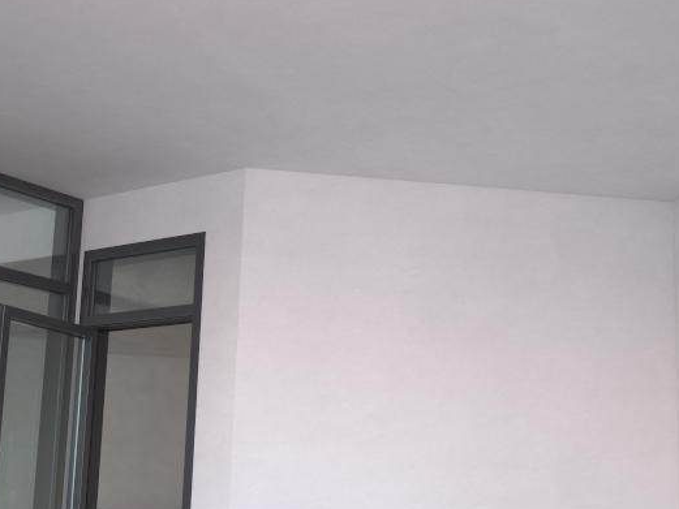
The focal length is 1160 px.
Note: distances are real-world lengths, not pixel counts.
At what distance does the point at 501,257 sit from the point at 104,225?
2.18m

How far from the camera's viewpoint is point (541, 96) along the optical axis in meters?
4.81

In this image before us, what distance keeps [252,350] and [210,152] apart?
3.24ft

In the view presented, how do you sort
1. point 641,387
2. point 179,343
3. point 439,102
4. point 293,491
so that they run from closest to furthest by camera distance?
1. point 439,102
2. point 293,491
3. point 641,387
4. point 179,343

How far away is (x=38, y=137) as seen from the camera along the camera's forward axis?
217 inches

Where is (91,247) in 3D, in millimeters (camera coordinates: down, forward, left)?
(-35, 6425, 1374)

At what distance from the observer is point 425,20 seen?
4134 mm

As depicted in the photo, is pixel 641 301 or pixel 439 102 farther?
pixel 641 301

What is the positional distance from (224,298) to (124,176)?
0.89 m

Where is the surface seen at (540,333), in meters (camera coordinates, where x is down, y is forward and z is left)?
(0.41, 5.92, -1.03)

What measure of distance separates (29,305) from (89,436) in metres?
0.77

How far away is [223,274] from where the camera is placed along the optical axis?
581 centimetres

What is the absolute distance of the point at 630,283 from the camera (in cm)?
607

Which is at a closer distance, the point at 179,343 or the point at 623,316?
the point at 623,316

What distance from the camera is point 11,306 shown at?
5.65 meters

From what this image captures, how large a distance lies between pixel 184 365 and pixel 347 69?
20.5 feet

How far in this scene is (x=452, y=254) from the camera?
5945mm

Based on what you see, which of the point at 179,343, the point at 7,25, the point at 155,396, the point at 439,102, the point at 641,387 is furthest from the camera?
the point at 155,396

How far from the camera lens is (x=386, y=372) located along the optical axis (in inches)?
226

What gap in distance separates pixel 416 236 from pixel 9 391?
2.17 meters

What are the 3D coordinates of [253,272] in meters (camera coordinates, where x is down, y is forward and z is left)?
(0.09, 5.75, 0.43)

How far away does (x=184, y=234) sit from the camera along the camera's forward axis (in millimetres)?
6023
